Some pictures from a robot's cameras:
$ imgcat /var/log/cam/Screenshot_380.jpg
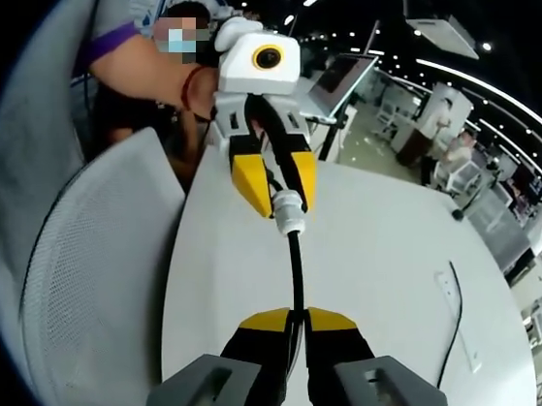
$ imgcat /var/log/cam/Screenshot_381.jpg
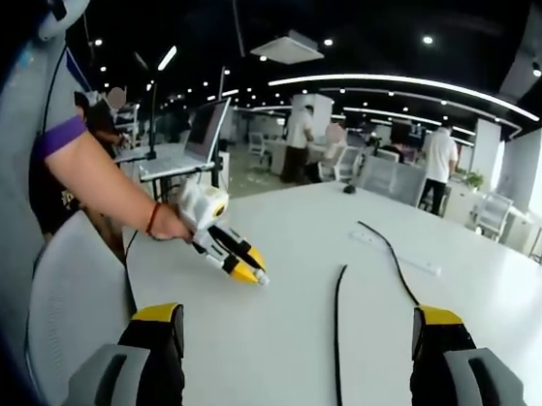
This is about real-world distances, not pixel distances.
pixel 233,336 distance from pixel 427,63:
420.4 cm
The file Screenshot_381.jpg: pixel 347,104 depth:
510.1 cm
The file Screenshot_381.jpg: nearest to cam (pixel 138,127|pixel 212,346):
Pixel 212,346
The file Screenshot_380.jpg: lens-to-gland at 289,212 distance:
12.1 cm
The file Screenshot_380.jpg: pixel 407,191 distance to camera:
67.3 cm
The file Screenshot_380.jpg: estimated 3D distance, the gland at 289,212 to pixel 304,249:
26.4 cm
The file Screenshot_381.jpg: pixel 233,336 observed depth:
25.6 cm
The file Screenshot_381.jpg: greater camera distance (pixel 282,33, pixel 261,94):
Pixel 261,94
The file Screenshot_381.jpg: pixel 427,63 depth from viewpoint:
213.7 cm
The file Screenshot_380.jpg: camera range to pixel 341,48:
365.8 cm
